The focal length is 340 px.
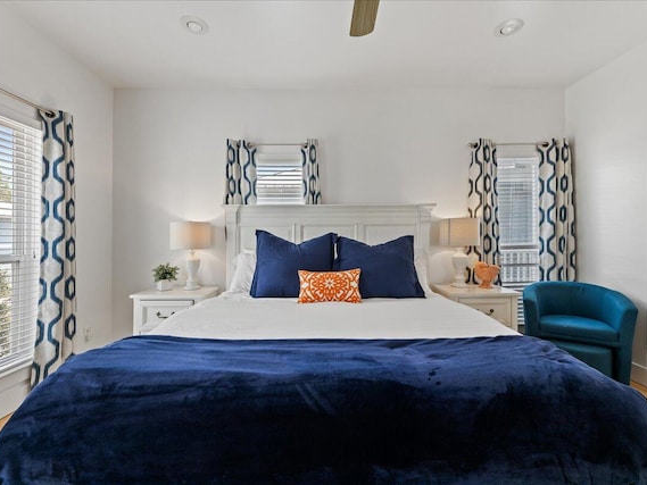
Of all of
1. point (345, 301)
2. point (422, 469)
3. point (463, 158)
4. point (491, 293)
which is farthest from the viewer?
point (463, 158)

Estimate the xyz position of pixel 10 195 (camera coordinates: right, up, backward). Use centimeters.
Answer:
(-220, 33, -244)

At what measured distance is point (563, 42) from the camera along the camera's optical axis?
8.49ft

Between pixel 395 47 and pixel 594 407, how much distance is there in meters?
2.63

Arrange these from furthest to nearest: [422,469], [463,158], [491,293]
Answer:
[463,158], [491,293], [422,469]

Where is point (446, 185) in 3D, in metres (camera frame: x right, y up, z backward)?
(1.25, 0.58, -3.40)

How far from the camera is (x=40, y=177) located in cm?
264

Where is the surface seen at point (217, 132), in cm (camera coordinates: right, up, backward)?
(-105, 110, -342)

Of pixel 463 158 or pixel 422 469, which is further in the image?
pixel 463 158

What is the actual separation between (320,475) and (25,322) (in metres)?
2.71

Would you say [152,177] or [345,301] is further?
[152,177]

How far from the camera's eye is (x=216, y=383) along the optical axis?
1064 mm

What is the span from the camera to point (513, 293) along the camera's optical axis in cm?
286

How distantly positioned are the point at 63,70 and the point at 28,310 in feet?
6.26

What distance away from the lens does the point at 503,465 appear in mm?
956

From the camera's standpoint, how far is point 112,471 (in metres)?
0.99

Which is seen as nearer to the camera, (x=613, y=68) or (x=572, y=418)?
(x=572, y=418)

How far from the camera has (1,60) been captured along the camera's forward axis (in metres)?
2.29

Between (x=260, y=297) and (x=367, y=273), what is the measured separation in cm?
80

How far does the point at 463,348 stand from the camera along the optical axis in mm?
1317

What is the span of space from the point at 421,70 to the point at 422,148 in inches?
27.8

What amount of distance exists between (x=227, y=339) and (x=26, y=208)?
215cm

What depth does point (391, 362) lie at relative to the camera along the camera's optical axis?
45.6 inches
